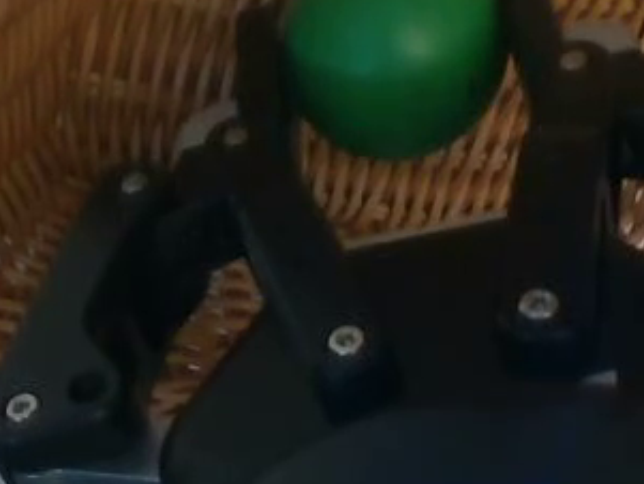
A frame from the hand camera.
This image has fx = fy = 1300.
Could you check if point (461,178) is closer to the camera than 600 millimeters? Format: JSON
Answer: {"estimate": true}
depth from camera for point (54,232)
Answer in mm. Format: JSON
Answer: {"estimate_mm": 310}
Report the point-to-point distance between point (37,281) and point (416,174). Answer in mm. Format: JSON
Answer: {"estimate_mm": 101}
Give the depth of point (5,232) relative to the camera. Answer in mm. Format: JSON
Answer: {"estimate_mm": 295}
camera to point (54,204) distance pls
Answer in mm. Format: JSON
Answer: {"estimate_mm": 311}
